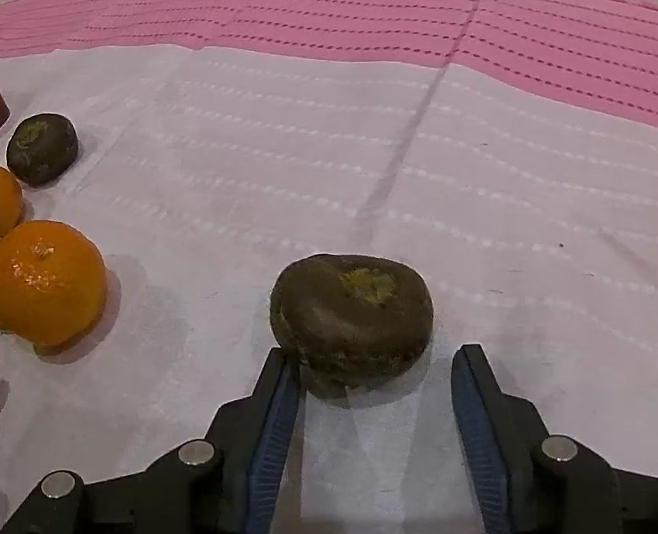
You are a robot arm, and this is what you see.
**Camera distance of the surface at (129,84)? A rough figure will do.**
Approximately 24 centimeters.

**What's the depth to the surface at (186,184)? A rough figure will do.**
It's 18 centimeters away.

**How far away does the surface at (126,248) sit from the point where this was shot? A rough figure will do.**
The surface at (126,248) sits about 17 centimeters away.

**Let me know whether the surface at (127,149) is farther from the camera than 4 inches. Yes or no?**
yes

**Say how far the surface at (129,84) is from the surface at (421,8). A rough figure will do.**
Estimated: 18 centimeters.

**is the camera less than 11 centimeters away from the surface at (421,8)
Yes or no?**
no

